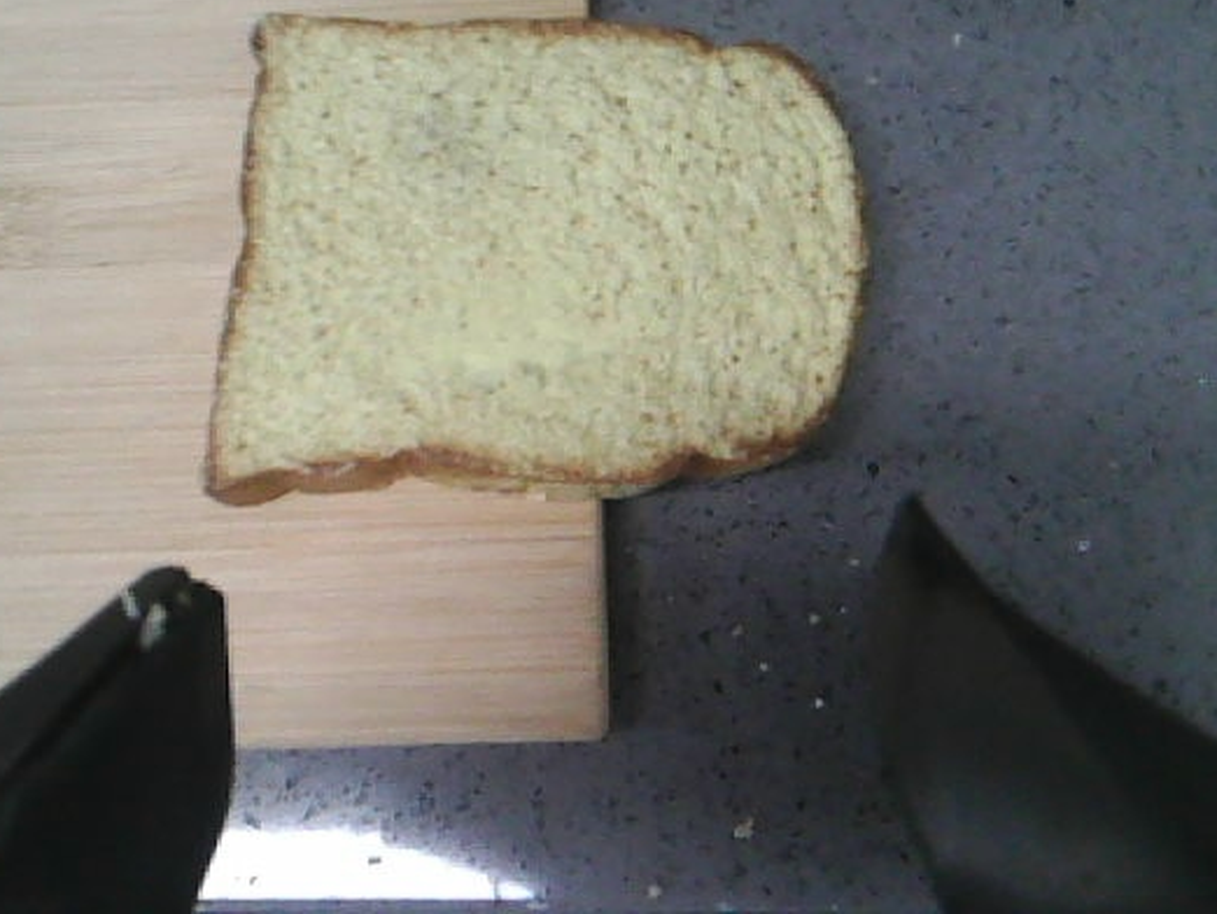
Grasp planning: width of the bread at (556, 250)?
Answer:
13.8 centimetres
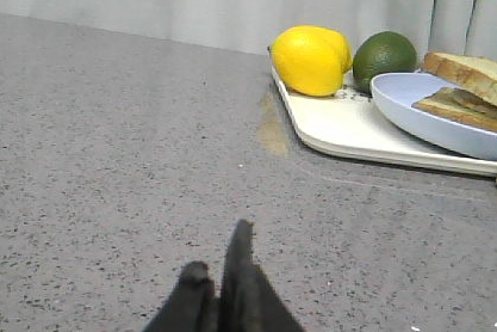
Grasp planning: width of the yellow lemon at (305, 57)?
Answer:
6.2 centimetres
